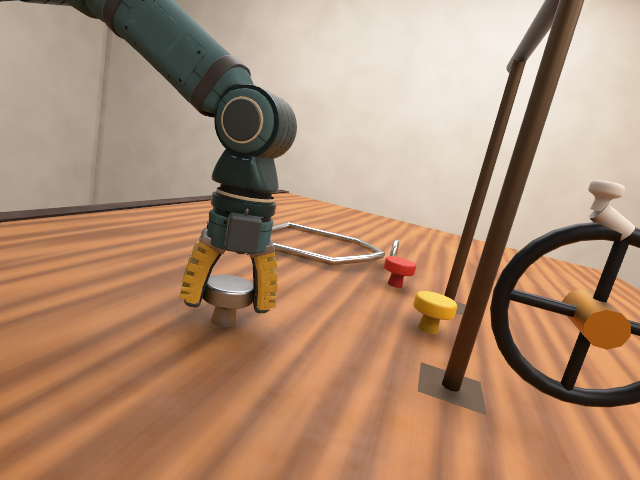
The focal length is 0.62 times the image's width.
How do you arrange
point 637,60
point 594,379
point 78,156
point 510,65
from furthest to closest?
point 78,156 → point 637,60 → point 510,65 → point 594,379

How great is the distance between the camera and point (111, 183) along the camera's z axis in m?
3.773

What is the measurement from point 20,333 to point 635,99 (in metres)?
3.268

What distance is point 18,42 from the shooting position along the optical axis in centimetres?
287.9

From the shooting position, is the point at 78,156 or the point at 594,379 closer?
the point at 594,379

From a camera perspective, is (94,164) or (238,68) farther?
(94,164)

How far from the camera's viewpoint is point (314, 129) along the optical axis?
314.2 centimetres

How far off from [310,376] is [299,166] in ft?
9.552

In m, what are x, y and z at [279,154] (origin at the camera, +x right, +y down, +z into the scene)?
(-0.044, -0.093, 0.440)

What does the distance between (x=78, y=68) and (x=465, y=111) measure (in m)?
3.140

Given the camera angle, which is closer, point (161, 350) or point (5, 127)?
point (161, 350)

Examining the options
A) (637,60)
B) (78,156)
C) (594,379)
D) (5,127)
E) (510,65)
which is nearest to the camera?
(594,379)

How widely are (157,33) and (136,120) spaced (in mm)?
3613

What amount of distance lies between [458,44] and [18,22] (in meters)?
3.093

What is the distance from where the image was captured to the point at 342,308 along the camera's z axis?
605mm

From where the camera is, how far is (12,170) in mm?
3073

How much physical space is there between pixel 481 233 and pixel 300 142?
1535 millimetres

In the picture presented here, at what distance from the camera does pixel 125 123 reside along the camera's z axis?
3.630 meters

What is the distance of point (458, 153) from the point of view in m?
2.869

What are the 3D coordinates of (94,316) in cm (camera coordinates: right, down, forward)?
(-24.2, 8.2, 43.2)

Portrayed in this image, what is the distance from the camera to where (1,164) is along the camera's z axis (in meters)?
2.986

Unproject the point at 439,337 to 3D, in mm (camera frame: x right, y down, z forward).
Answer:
(171, 139, 575)

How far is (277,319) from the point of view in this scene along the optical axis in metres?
0.520
